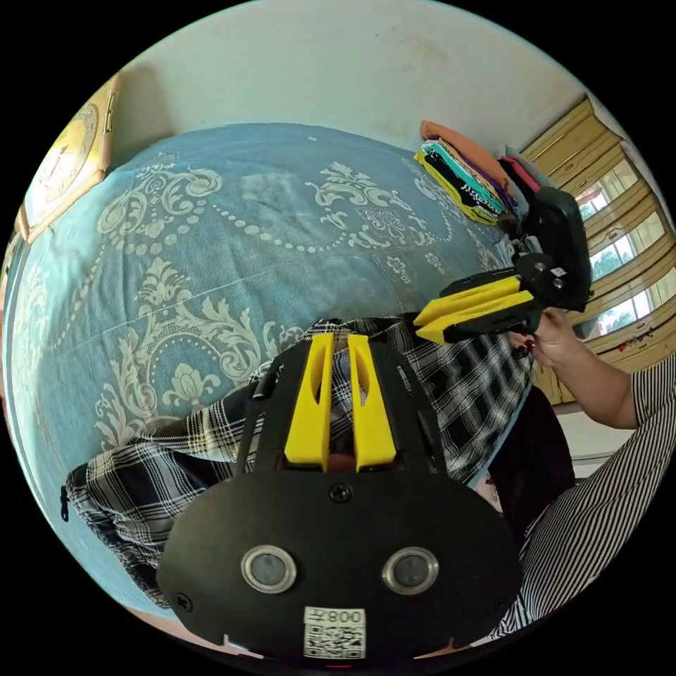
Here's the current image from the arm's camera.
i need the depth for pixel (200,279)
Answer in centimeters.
22.9 cm
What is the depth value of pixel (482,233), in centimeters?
64.6 cm
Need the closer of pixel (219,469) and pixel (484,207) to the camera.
pixel (219,469)
